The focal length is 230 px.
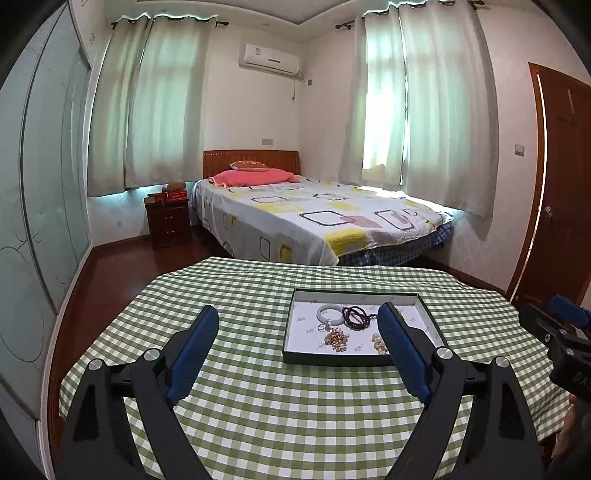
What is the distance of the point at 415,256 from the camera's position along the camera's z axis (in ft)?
4.39

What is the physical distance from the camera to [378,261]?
3.341 feet

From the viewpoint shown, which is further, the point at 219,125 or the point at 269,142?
the point at 269,142

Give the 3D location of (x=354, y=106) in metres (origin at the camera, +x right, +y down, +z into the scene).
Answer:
(0.593, -1.499, 2.021)

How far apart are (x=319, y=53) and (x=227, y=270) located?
10.389 ft

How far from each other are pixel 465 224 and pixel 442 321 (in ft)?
4.95

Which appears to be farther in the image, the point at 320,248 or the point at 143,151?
the point at 143,151

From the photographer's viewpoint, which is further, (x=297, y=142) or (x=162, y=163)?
(x=297, y=142)

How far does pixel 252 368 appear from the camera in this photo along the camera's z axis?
0.36 meters

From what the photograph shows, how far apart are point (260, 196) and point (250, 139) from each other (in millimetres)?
1509

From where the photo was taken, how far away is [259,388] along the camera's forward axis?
318mm

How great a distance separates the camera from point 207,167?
91.88 inches

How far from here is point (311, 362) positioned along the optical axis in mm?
367

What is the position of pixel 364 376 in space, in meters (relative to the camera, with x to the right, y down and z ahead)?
(0.117, 0.231, 0.345)

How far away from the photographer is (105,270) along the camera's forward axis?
1.50 meters

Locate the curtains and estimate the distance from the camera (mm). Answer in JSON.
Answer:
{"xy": [425, 103], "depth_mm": 1453}

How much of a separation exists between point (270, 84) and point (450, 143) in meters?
2.37

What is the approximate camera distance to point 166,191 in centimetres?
197.8
